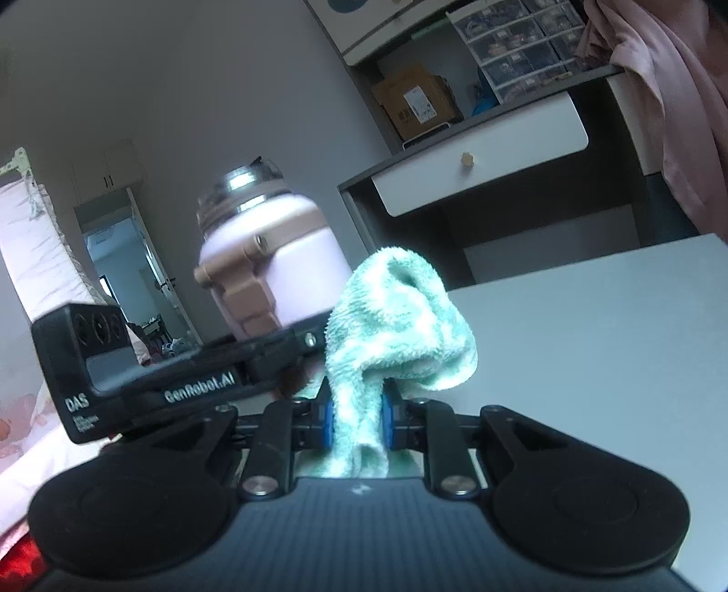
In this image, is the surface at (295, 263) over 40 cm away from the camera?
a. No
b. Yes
a
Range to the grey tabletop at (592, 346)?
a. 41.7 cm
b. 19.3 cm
b
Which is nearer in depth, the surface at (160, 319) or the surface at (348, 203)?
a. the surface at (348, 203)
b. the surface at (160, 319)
a
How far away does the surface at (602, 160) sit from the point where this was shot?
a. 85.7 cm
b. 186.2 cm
a
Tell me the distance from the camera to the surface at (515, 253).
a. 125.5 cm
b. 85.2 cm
a
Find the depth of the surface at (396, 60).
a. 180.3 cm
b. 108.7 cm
b
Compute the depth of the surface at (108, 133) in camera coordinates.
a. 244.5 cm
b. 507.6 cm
a
